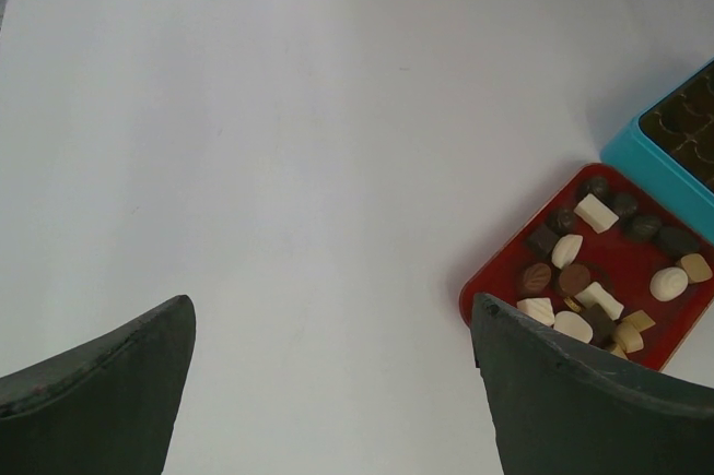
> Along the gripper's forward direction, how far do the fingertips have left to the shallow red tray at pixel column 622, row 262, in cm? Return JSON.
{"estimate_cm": 19.7}
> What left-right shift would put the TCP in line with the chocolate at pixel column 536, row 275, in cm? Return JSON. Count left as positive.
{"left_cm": -18.4}
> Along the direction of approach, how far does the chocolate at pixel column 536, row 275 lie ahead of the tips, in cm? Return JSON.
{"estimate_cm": 17.1}
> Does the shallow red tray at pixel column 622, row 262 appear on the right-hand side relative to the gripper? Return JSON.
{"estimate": true}
